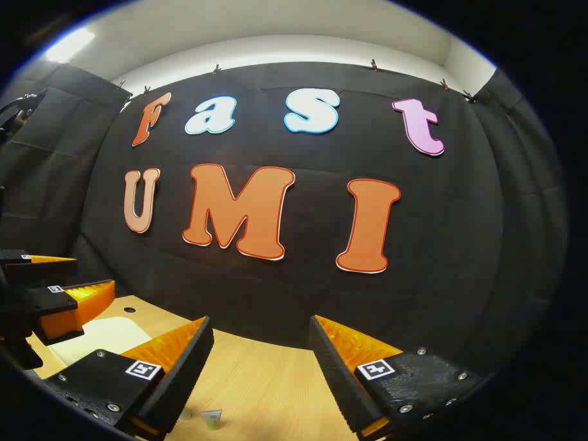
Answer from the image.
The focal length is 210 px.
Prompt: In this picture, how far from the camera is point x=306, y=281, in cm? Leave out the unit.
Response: 58.4

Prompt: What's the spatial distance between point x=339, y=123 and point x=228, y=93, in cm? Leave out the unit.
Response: 46.1

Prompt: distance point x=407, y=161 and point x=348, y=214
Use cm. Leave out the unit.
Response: 27.8

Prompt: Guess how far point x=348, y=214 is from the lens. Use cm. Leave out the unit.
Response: 56.9

